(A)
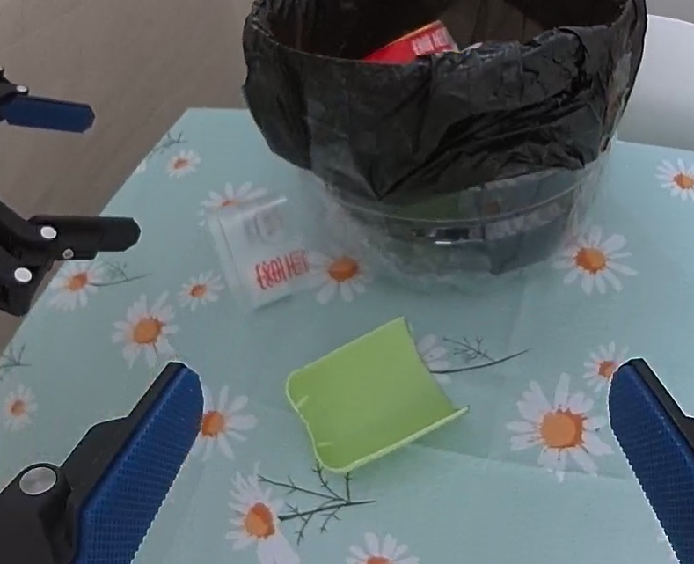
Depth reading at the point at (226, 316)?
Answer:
Around 15.6 inches.
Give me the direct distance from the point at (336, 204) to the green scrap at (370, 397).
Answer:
Around 4.6 inches.
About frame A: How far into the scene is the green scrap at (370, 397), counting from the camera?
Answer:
Around 12.5 inches.
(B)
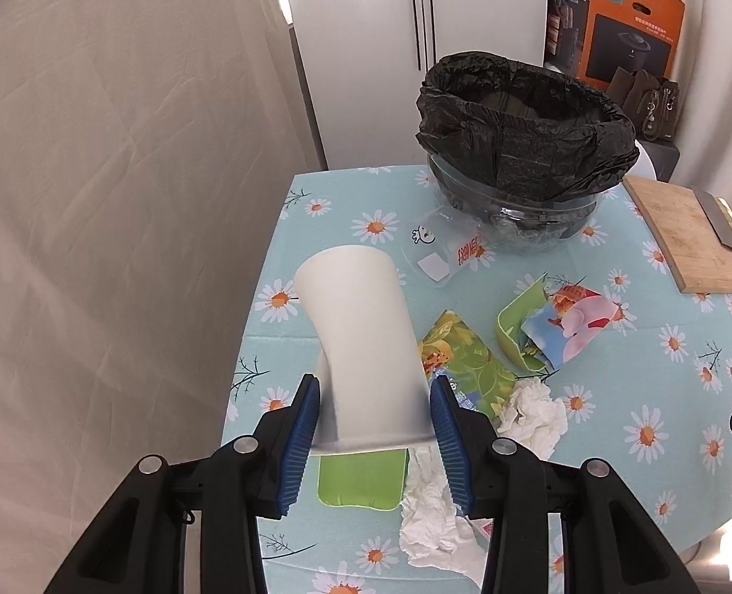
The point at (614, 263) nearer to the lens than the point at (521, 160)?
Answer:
No.
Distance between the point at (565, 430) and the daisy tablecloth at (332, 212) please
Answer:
Around 15.7 inches.
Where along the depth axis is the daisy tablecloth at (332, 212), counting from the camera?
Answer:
Around 18.0 inches.
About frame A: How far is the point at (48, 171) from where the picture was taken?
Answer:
Around 25.6 inches.
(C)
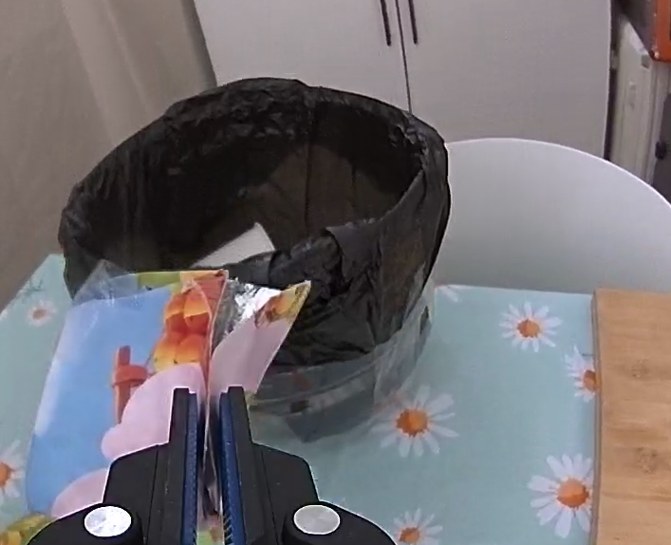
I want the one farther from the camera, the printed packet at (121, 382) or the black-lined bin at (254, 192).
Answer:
The black-lined bin.
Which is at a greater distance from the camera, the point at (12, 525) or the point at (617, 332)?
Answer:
The point at (617, 332).
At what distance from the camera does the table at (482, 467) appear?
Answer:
Around 15.1 inches.
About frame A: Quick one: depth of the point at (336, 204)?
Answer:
Around 12.9 inches.
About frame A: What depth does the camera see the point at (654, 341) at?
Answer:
Around 12.4 inches.
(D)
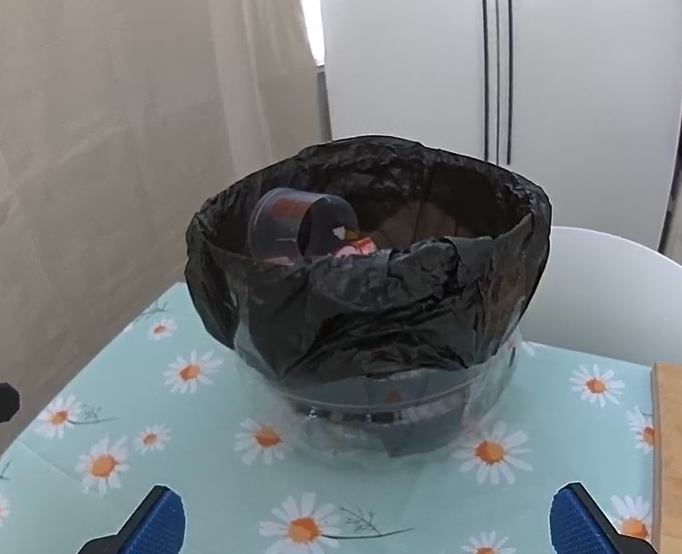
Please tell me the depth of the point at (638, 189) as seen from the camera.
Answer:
Around 43.5 inches.
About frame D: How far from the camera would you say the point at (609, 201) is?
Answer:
Around 45.8 inches.
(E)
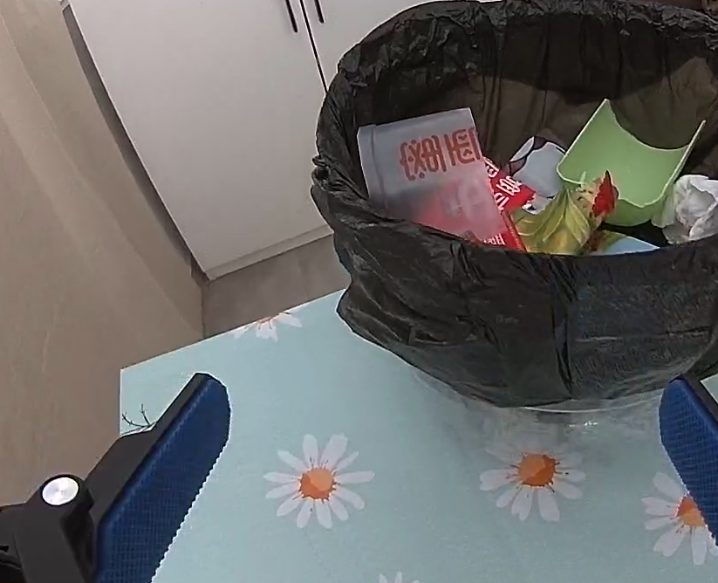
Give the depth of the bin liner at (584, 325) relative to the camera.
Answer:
Around 6.6 inches.
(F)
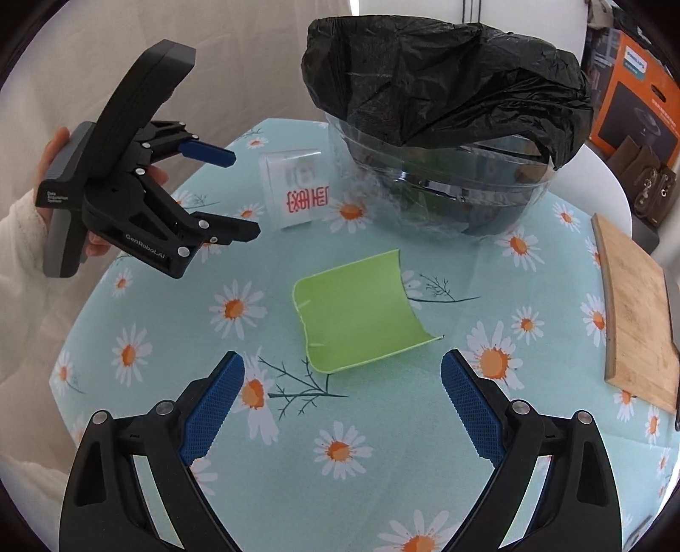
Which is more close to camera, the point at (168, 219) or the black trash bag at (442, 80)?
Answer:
The black trash bag at (442, 80).
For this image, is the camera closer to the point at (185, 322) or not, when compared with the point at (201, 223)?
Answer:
No.
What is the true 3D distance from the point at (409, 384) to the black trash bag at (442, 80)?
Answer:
Around 7.4 inches.
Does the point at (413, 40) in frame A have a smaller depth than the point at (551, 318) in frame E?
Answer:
No.
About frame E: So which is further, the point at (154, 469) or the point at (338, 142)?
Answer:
The point at (338, 142).
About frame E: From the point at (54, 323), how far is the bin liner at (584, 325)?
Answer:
Around 27.9 inches.
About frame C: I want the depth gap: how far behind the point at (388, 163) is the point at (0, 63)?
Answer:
Around 12.6 inches.
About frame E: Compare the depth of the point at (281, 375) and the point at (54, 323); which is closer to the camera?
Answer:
The point at (281, 375).
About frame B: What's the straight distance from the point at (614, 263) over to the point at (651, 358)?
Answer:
Around 5.5 inches.
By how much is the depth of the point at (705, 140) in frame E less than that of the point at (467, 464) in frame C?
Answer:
4.6 inches.
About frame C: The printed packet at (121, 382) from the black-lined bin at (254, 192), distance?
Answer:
Around 15.2 inches.
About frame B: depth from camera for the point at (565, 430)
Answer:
Around 9.3 inches.
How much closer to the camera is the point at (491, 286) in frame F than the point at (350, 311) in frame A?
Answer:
6.8 inches.
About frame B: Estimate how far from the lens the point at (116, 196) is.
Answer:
Around 14.1 inches.
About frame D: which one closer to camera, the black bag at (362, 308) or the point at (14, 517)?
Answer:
The black bag at (362, 308).
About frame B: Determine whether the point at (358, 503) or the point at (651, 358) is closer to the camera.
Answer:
The point at (358, 503).
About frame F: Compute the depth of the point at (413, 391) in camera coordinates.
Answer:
Around 6.6 inches.
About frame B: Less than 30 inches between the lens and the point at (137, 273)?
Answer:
Yes.
